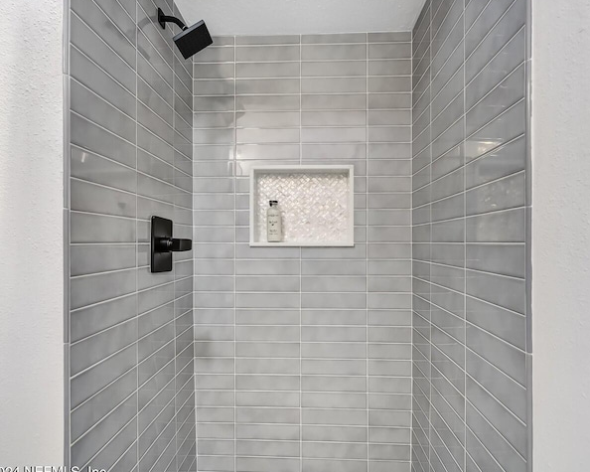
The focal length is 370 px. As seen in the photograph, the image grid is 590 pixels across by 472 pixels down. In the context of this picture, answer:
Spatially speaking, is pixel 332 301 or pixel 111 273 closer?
pixel 111 273

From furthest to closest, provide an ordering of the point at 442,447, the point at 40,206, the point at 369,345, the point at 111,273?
1. the point at 369,345
2. the point at 442,447
3. the point at 111,273
4. the point at 40,206

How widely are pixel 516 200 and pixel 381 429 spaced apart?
143 centimetres

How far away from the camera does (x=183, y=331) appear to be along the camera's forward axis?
5.58 feet

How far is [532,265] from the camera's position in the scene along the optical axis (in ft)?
2.50

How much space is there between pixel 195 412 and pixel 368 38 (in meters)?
2.03

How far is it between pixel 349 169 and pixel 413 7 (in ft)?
2.43

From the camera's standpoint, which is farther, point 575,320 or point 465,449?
point 465,449

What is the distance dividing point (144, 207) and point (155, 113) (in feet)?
1.22

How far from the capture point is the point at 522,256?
79 centimetres

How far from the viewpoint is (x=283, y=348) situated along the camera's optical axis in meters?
1.84

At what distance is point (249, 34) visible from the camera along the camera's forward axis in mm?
1839

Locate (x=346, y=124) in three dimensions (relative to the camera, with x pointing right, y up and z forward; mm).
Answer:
(250, 543, 1830)

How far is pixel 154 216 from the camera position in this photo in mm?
1343

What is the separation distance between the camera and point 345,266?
1.83 m

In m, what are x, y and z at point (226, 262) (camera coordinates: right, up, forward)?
(-0.34, -0.13, 1.86)

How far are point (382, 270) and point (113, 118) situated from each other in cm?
132

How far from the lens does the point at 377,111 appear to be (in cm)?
182

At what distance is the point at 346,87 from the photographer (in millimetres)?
1828

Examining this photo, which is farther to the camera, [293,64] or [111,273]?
[293,64]

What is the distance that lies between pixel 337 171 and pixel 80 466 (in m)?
1.50

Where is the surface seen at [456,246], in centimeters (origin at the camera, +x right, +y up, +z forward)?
(51, -4, 119)

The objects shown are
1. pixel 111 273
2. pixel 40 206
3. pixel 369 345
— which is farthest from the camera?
pixel 369 345
